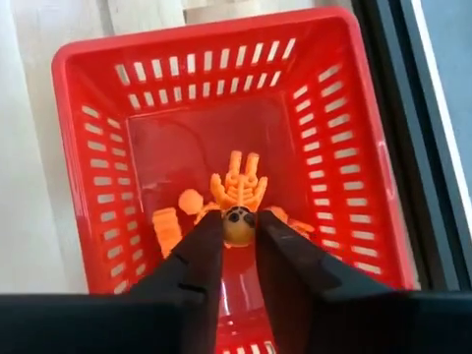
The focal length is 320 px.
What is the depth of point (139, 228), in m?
0.16
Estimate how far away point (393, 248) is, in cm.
11.9
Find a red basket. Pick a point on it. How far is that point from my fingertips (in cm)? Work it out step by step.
Where the fingertips would meet: pixel (245, 229), depth ≈ 10.9 cm
Red basket: pixel (187, 93), depth ≈ 15.6 cm
Forward = object depth - fingertip depth = 15.6 - 10.9 = 4.7 cm
Right of the fingertips ≈ -2.4 cm
Down from the fingertips ≈ -5.8 cm
Total distance = √(forward² + right² + down²) = √(4.7² + (-2.4)² + (-5.8)²) = 7.8 cm
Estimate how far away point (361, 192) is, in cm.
13.1
